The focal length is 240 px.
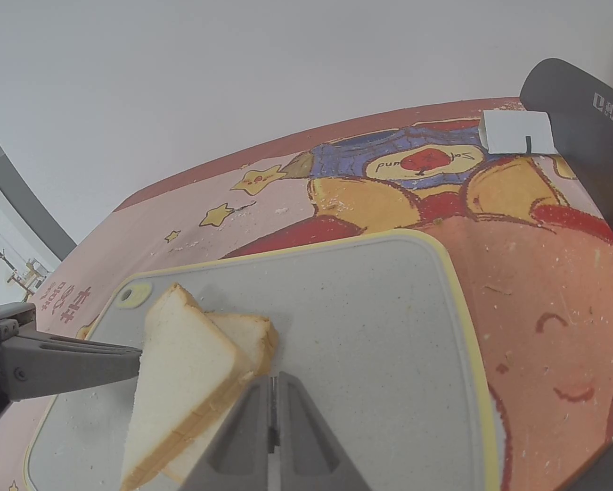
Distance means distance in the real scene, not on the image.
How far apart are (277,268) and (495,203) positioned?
5.45 inches

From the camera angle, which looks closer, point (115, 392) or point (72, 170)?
point (115, 392)

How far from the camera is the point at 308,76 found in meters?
0.310

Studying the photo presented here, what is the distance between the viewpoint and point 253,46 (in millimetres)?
292

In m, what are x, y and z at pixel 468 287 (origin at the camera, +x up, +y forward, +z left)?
(-0.018, 0.098, -0.072)

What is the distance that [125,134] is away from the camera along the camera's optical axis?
1.452 ft

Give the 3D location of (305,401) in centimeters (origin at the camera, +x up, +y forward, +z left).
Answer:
(-4.9, 7.0, -0.1)

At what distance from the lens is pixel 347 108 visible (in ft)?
1.083

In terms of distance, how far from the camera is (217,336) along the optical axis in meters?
0.088

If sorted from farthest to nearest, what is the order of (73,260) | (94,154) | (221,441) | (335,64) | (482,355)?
(94,154), (73,260), (335,64), (482,355), (221,441)

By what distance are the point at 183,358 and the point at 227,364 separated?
0.023 meters

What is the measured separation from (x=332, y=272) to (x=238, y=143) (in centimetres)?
37.1

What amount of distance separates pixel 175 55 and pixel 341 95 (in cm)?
28.5

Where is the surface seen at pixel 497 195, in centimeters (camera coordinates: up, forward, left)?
(3.2, 13.4, -12.1)

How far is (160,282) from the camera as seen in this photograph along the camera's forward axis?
0.569ft

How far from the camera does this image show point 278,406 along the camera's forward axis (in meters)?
0.068

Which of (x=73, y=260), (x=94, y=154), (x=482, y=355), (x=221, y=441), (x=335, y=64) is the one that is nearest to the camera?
(x=221, y=441)

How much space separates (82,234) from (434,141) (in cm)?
133.0

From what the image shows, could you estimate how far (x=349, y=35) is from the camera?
26.1cm

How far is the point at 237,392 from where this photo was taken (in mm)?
76

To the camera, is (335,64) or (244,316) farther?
(335,64)

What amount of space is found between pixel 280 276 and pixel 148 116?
49.5 centimetres
